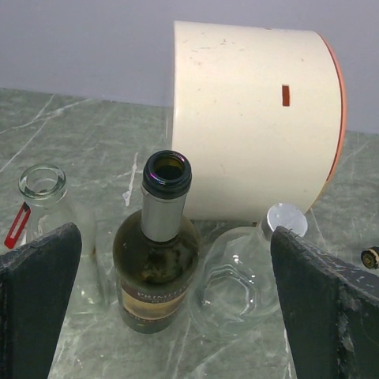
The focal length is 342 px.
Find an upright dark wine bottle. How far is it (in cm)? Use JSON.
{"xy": [159, 261], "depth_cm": 26.2}
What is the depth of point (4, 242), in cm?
45.5
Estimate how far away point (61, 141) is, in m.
0.563
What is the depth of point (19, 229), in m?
0.464
